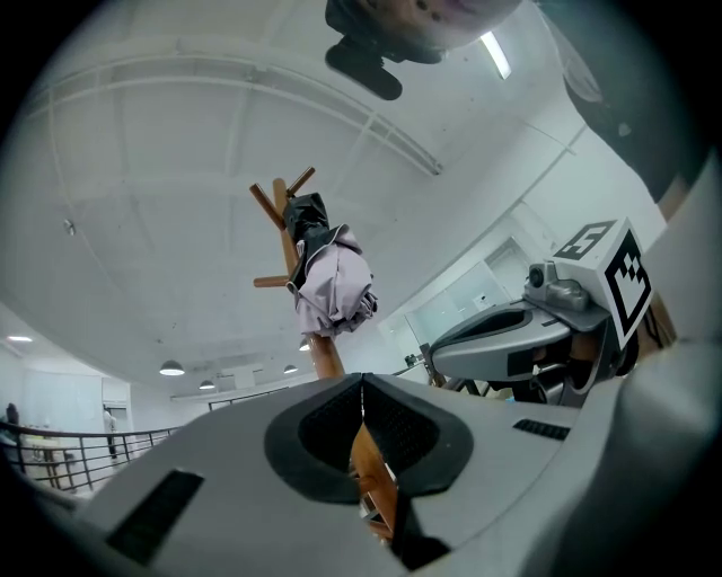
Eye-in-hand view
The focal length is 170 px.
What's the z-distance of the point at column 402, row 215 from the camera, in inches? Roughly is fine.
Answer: 123
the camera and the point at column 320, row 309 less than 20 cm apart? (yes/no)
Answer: Yes
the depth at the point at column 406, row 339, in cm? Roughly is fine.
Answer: 455
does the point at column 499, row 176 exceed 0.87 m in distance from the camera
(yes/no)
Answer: Yes
